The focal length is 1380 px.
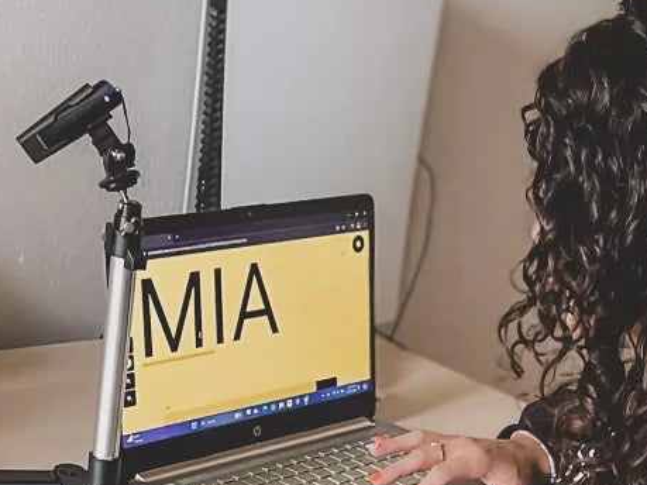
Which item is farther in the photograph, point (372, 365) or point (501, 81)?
point (501, 81)

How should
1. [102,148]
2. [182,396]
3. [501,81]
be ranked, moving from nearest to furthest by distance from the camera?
[102,148] → [182,396] → [501,81]

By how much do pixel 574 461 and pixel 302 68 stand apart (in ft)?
2.43

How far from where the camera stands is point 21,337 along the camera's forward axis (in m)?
1.72

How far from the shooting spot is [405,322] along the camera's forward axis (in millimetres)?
2097

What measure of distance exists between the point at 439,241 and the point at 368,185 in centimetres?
27

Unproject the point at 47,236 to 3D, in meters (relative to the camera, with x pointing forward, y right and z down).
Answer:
(1.70, -0.33, -0.01)

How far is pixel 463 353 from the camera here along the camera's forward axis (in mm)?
2191

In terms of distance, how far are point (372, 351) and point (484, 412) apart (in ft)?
0.60

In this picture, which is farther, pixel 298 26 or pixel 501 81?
pixel 501 81

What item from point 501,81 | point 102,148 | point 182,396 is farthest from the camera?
point 501,81

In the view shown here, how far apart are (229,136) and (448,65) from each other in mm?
443

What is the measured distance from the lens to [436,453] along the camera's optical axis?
1.38 meters

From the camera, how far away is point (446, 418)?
165 cm

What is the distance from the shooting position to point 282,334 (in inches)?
58.9

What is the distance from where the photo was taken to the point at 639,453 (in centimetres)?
107

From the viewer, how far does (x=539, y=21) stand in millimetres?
2084

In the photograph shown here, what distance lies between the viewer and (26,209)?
167 cm

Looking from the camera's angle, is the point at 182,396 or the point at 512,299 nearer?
the point at 182,396

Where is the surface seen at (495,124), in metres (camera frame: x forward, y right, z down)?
(2.10, 0.26, -0.18)

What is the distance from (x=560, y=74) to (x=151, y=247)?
0.46 m

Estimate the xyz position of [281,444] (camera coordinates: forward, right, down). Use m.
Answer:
(1.49, -0.05, 0.22)

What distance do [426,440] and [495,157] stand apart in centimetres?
80
